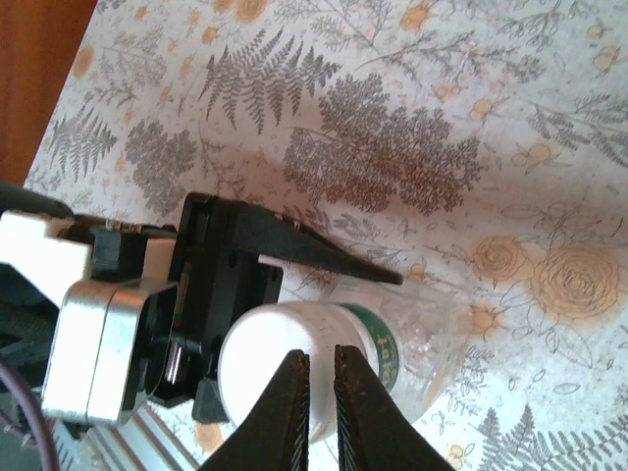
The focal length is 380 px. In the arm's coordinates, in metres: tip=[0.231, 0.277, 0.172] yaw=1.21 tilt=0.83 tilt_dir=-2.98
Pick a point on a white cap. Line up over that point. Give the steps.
White cap: at (265, 359)
Spot straight below the gripper: (325, 366)
Error right in the image ≈ -0.018 m
Error up in the image ≈ 0.002 m
Image right, in the arm's axes = (cos(yaw), sin(yaw)) = (cos(1.21), sin(1.21)) = (0.353, 0.936)
Image up, in the arm's axes = (-sin(yaw), cos(yaw)) = (-0.936, 0.353)
Move = error right * image right + error up * image up = -0.018 * (0.353, 0.936) + 0.002 * (-0.936, 0.353) = (-0.008, -0.016) m
Goal = tip + move = (0.231, 0.277) + (-0.008, -0.016) = (0.223, 0.261) m
Length of the move = sqrt((-0.008)^2 + (-0.016)^2) = 0.018 m
Lined up to begin with (within 0.02 m)? 0.018 < 0.02, so yes
